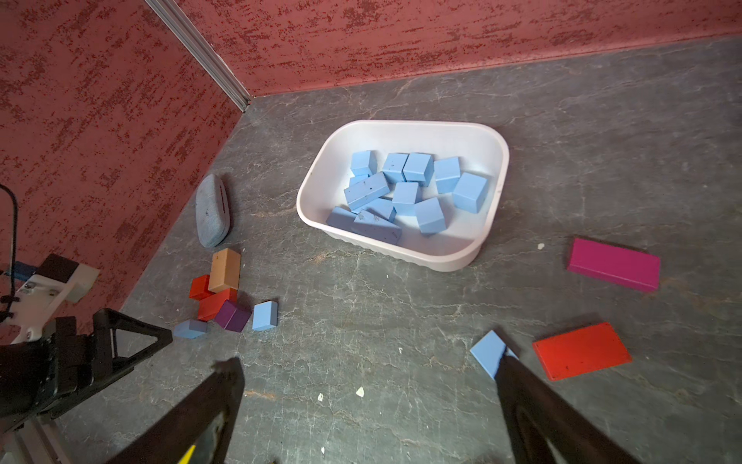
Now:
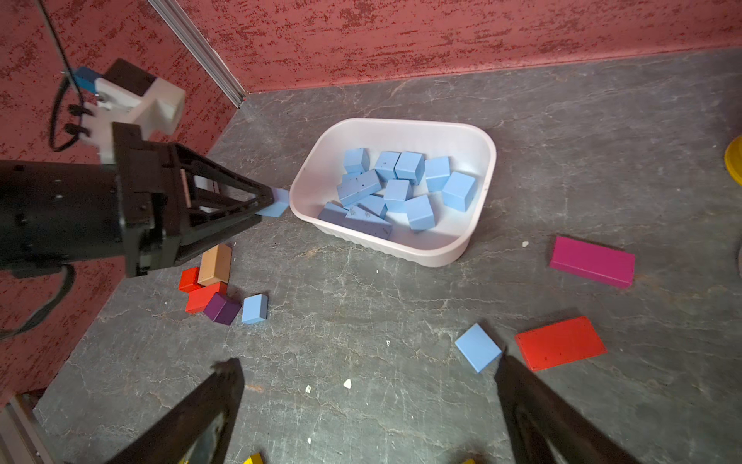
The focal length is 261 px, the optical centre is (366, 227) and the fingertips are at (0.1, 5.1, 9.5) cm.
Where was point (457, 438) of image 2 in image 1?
[474, 449]
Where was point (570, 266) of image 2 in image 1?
[589, 269]
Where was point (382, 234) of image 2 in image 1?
[391, 239]
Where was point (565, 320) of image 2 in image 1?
[586, 326]
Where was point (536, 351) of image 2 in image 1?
[556, 360]
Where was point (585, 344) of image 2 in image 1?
[608, 352]
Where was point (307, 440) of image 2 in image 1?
[321, 450]
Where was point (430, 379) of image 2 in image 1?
[445, 387]
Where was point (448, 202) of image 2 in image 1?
[459, 204]
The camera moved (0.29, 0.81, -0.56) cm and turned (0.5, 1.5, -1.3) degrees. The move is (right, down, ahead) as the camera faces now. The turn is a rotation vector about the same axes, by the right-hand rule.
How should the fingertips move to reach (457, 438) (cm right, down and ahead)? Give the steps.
Match in image 1: (474, 449)
Lens distortion: small
Without the rotation = (474, 449) rotated by (-0.5, -1.5, 1.3) degrees = (462, 453)
Shift in y = 453 − 438 = 15 px
Pixels from centre = 453 − 227 = 226 px
Depth = (focal length × move down − pixels from centre × move ahead) / shift = (261 × 0.81 − 226 × (-0.56)) / 15 = (211.41 − (-126.56)) / 15 = 337.97 / 15 = 22.5 cm
Right of the camera ≈ 7.9 cm
Down from the camera ≈ 17.0 cm
Offset = (right, down, depth) − fingertips = (7.9, 17.0, 22.5) − (0.1, 5.1, 9.5) = (7.8, 11.9, 13.0) cm
Between the fingers? no
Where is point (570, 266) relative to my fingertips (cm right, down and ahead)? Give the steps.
Match in image 1: (589, 269)
Lens distortion: small
Without the rotation = (589, 269) rotated by (-0.5, -1.5, 1.3) degrees = (577, 275)
Shift in y = 275 − 266 = 9 px, too small to triangulate
Depth ≈ 25.0 cm
Right of the camera ≈ 19.6 cm
Down from the camera ≈ 3.5 cm
Offset = (right, down, depth) − fingertips = (19.6, 3.5, 25.0) − (0.1, 5.1, 9.5) = (19.5, -1.6, 15.5) cm
Between the fingers? no
